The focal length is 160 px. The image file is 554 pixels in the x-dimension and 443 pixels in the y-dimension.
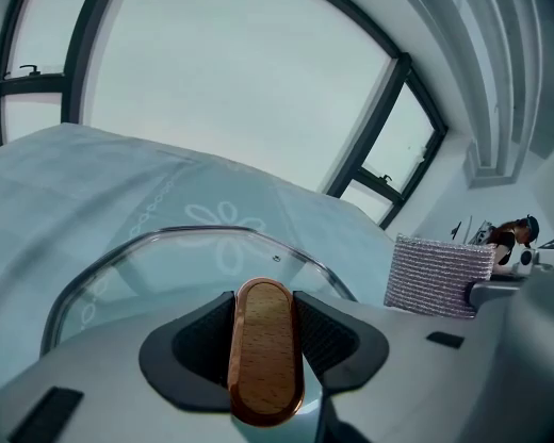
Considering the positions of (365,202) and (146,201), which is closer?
(146,201)

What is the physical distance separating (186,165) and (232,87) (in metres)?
0.58

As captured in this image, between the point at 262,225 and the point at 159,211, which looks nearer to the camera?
the point at 159,211

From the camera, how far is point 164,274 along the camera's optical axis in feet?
0.47

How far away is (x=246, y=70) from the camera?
0.59 metres

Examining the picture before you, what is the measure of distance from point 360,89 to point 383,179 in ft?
2.43

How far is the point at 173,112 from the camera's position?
60.8 cm

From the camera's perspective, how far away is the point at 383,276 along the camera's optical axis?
13.86 inches

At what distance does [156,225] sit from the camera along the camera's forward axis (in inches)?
7.16

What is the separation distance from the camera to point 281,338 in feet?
0.27

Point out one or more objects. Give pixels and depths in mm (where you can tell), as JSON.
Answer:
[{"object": "white flower", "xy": [233, 241], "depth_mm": 231}, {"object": "pale blue checked cloth", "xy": [19, 194]}, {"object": "wooden handle", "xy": [265, 353], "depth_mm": 73}]

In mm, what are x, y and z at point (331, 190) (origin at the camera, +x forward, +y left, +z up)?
(1099, -390, 220)

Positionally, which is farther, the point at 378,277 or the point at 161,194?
the point at 378,277

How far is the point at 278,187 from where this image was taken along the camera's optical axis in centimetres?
50.7

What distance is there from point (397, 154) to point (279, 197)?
1279mm

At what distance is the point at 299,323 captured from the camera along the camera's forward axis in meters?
0.09

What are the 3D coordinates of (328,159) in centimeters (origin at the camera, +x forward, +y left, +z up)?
(102.2, -35.5, 41.9)

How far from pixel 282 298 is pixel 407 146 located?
5.290ft
